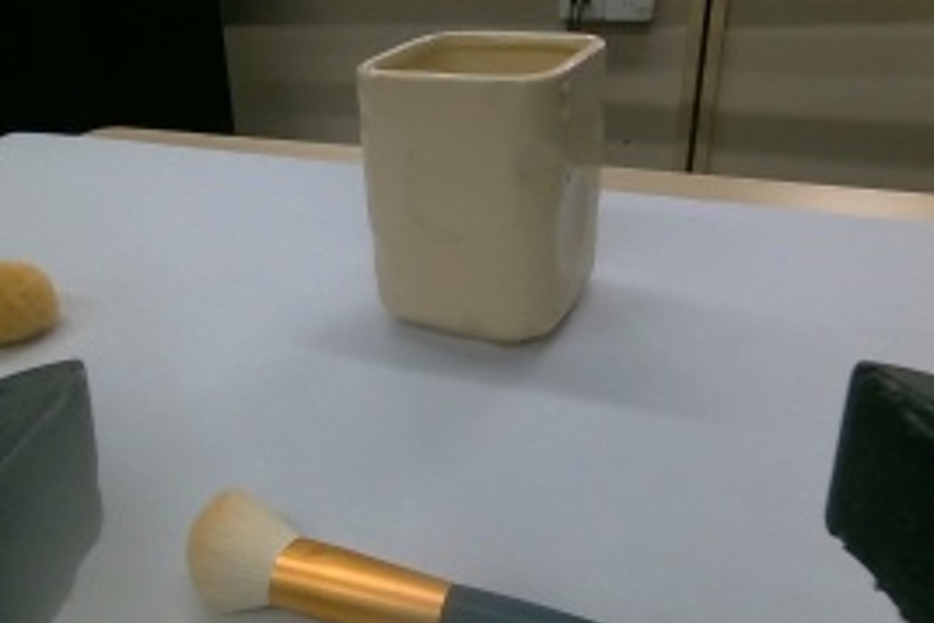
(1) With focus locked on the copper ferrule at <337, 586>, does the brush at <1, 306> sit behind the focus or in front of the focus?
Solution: Behind the focus
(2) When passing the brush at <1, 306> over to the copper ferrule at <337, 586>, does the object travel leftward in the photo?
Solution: No
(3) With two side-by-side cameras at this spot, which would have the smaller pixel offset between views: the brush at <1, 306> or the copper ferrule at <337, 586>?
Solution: The brush
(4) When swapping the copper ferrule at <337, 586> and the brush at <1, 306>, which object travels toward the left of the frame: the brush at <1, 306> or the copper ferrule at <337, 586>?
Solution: The copper ferrule
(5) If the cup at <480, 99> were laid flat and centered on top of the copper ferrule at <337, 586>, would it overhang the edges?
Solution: Yes
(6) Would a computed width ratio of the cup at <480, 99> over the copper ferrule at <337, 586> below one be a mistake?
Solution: Yes
